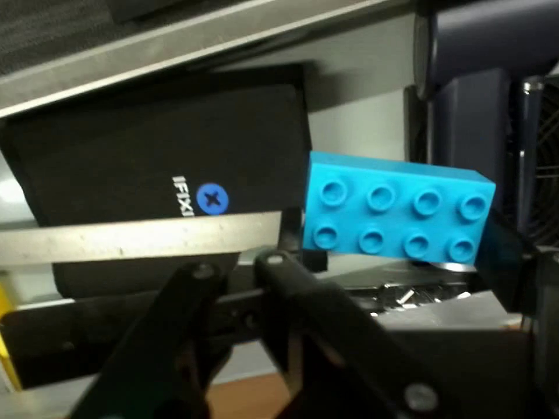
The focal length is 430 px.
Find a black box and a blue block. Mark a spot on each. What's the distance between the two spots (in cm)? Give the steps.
Black box: pixel (161, 146), depth ≈ 30.3 cm
Blue block: pixel (396, 212), depth ≈ 15.0 cm
Gap across the image ≈ 14.5 cm
Depth gap = 30.3 − 15.0 = 15.3 cm
Straight-line distance = √(gap across the image² + depth gap²) = √(14.5² + 15.3²) = 21.1 cm
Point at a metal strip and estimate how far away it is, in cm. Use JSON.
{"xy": [114, 238], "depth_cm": 31.6}
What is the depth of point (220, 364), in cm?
11.5
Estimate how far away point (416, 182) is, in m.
0.146
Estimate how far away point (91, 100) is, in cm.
29.6
